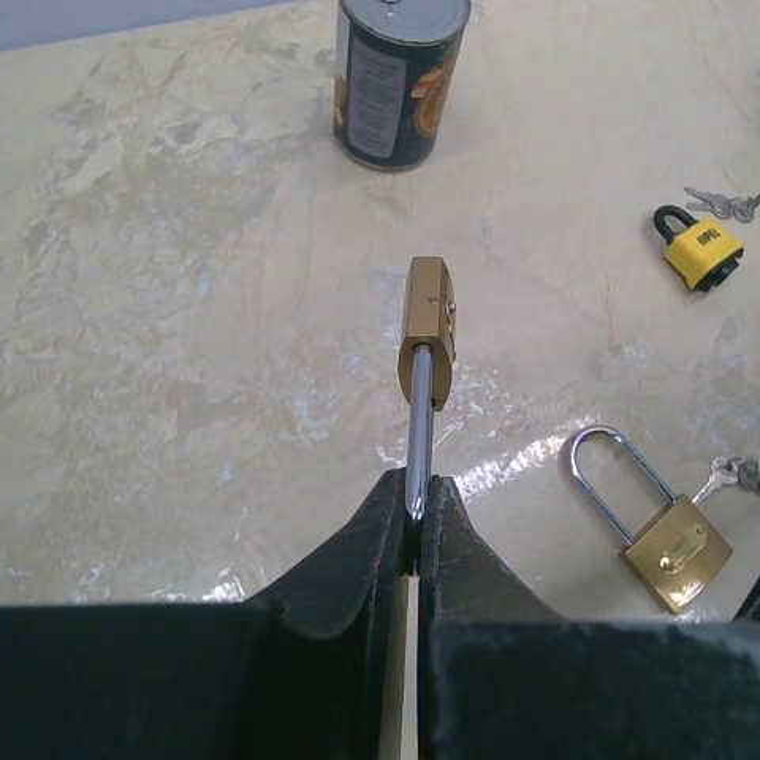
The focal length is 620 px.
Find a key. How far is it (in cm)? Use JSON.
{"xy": [751, 482], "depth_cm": 40.2}
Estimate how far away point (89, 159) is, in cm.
38.4
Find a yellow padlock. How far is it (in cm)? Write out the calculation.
Position in the image: (702, 252)
Opposite edges: (670, 265), (715, 220)
Apparent span = sqrt((715 - 670)^2 + (265 - 220)^2) = 64 px
Actual span ≈ 4.6 cm
Distance = focal length * actual span / apparent span = 620 * 4.6 / 64 = 44.6 cm
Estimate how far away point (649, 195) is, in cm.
47.2
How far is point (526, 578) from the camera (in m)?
0.351
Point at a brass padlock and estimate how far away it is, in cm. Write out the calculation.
Position in the image: (676, 553)
Opposite edges: (577, 434), (704, 586)
Apparent span = sqrt((704 - 577)^2 + (586 - 434)^2) = 198 px
Actual span ≈ 11.3 cm
Distance = focal length * actual span / apparent span = 620 * 11.3 / 198 = 35.4 cm
